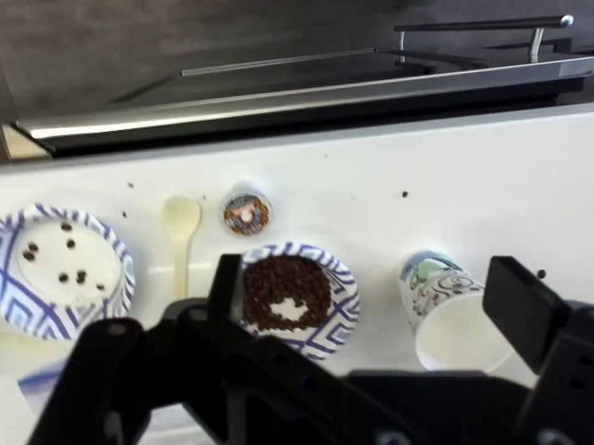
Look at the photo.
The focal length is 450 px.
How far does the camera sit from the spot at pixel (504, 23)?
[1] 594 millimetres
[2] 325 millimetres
[1]
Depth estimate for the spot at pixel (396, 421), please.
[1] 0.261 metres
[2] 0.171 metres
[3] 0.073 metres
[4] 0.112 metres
[3]
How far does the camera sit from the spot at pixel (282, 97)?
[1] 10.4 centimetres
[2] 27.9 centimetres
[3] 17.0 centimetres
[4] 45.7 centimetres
[4]
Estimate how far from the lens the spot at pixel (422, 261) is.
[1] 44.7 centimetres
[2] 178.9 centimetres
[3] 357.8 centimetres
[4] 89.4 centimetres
[1]
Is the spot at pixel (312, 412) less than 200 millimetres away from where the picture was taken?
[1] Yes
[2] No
[1]
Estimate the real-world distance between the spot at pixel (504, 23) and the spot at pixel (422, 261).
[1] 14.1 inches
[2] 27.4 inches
[1]
